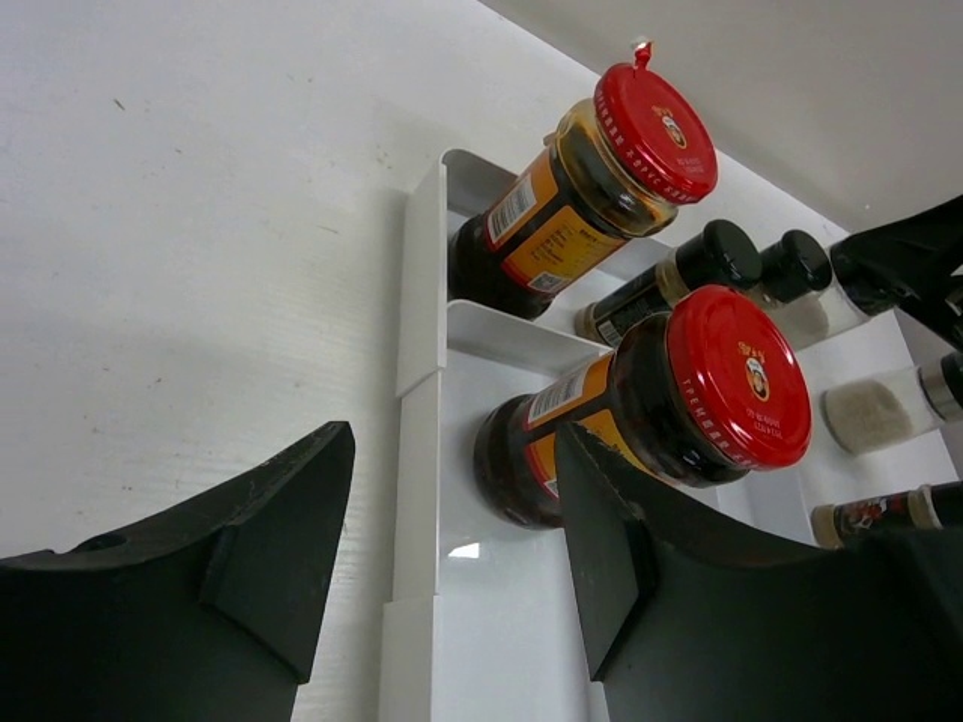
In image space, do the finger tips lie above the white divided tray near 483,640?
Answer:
Yes.
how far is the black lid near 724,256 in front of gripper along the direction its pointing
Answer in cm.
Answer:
Close to 14.5 cm.
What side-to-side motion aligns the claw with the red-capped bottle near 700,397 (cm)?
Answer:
It comes to 7.6 cm to the right.
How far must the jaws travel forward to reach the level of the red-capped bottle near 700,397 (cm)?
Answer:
About 2.6 cm, forward only.
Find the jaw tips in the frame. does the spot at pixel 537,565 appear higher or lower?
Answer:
In the frame, the spot at pixel 537,565 appears lower than the jaw tips.
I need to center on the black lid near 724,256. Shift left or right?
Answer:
I'm going with right.
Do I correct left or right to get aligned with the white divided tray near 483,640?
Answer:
My answer: right.
